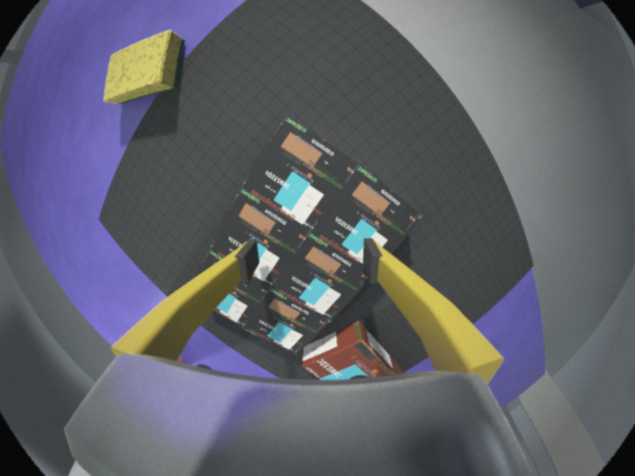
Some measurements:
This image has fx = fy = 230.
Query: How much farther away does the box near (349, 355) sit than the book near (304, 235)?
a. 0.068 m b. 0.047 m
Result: b
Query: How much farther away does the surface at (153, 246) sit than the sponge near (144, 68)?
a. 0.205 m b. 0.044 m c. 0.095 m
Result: c
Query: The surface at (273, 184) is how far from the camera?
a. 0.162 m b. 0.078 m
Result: a
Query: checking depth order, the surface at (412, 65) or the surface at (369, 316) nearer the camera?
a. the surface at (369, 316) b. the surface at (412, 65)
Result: b
